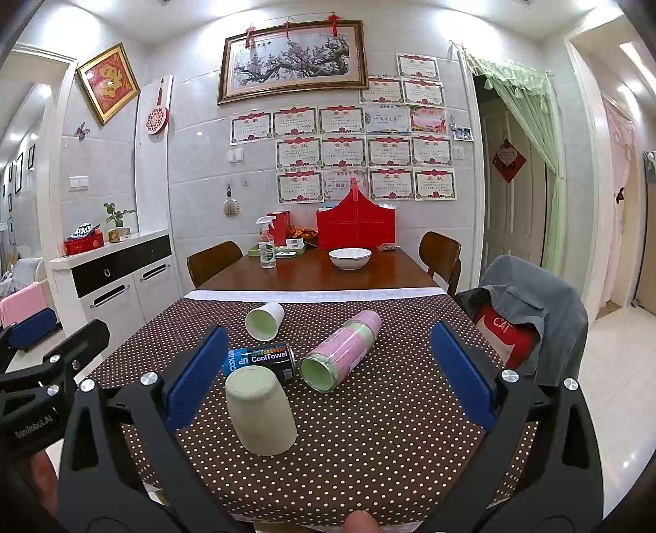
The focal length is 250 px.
Pixel (439, 237) has a depth from the camera of 1.16 meters.
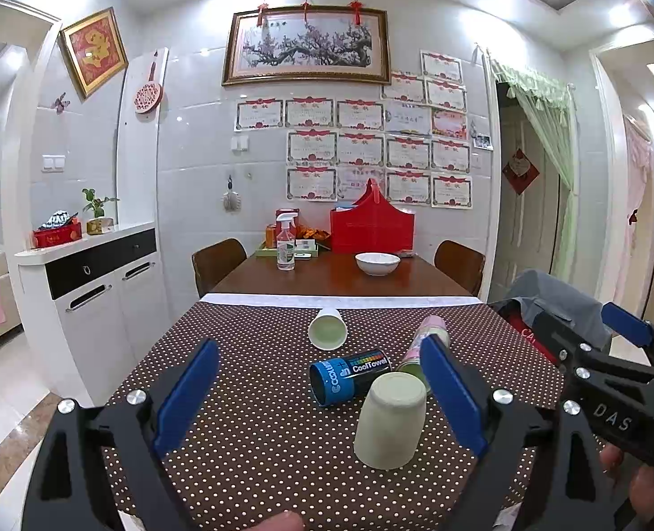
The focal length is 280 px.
Pixel (271, 332) has a depth from the camera of 0.58 meters.
